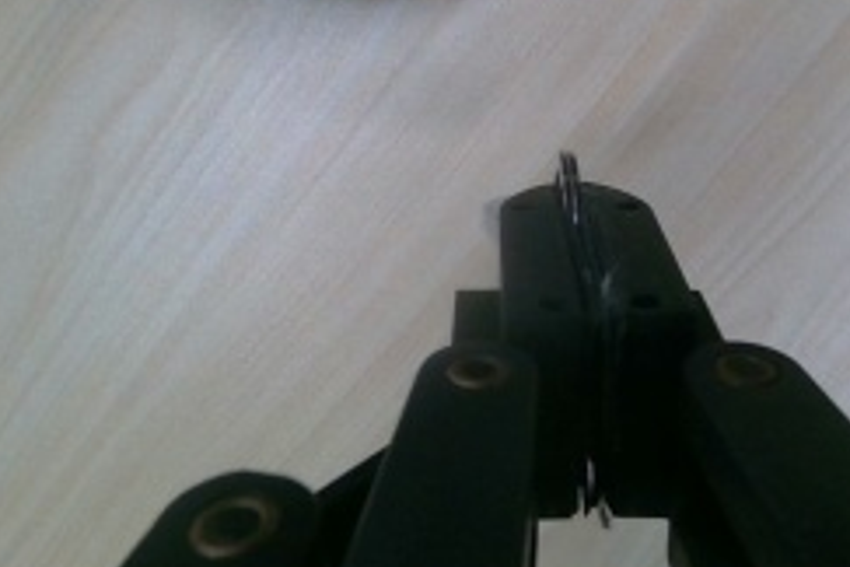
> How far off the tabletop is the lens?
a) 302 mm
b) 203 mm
b) 203 mm
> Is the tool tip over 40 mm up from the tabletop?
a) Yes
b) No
a) Yes
